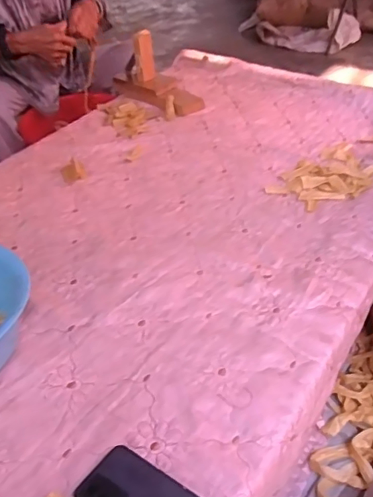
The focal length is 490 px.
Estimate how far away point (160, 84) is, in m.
1.121
